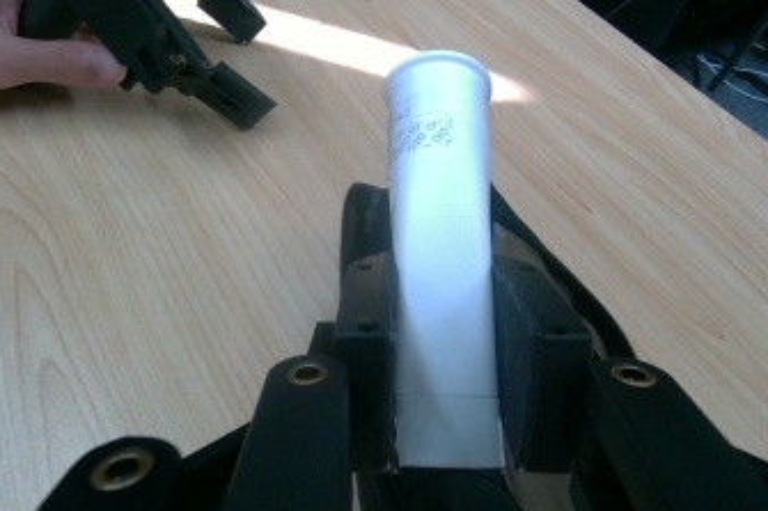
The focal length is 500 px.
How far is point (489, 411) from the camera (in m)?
0.091
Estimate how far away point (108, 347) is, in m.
0.206
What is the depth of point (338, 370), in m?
0.074
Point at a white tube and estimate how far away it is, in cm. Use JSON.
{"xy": [436, 85], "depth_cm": 12.3}
